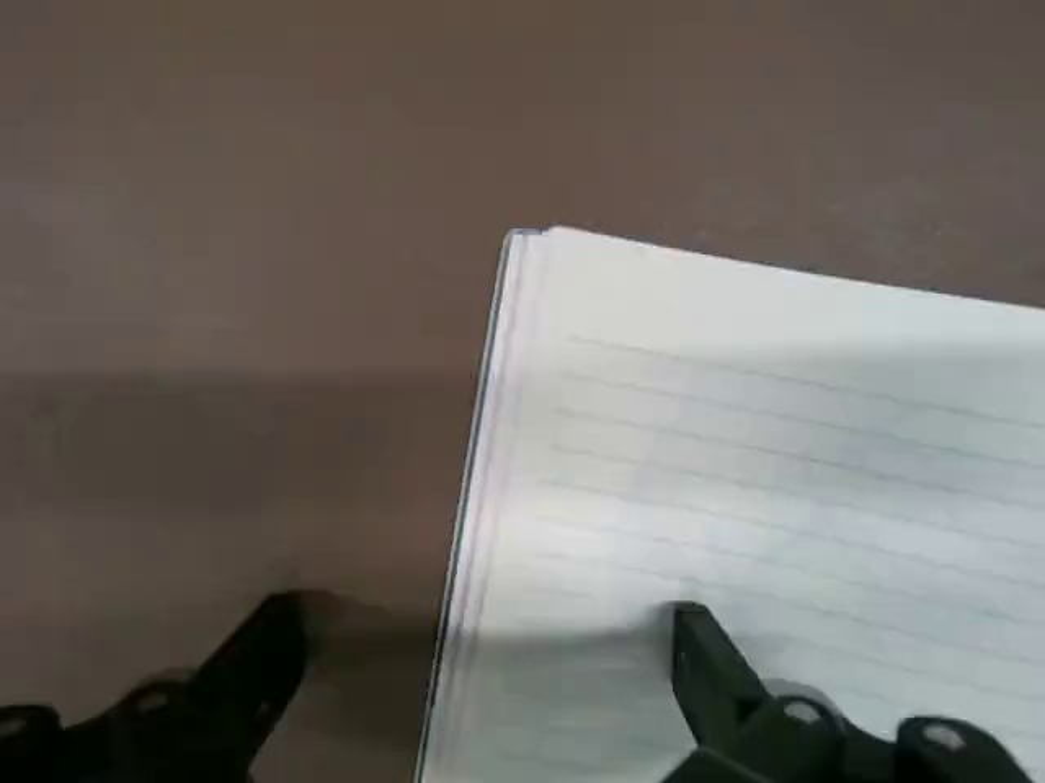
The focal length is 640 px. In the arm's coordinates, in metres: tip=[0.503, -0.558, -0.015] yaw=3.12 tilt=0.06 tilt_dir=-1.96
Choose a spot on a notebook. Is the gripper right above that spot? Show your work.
Notebook: pixel (795, 452)
Spot straight below the gripper: (491, 605)
Error right in the picture ≈ 0.067 m
Error up in the picture ≈ 0.040 m
Picture right, in the arm's axes = (cos(yaw), sin(yaw)) = (cos(3.12), sin(3.12)) = (-1.000, 0.022)
Picture up, in the arm's axes = (-sin(yaw), cos(yaw)) = (-0.022, -1.000)
Move = error right × picture right + error up × picture up = 0.067 × (-1.000, 0.022) + 0.040 × (-0.022, -1.000) = (-0.068, -0.039) m
New position = tip + move = (0.503, -0.558) + (-0.068, -0.039) = (0.435, -0.597) m
Distance to move = √((-0.068)² + (-0.039)²) = 0.078 m
Lined up (within 0.02 m)? 0.078 ≥ 0.02, so no
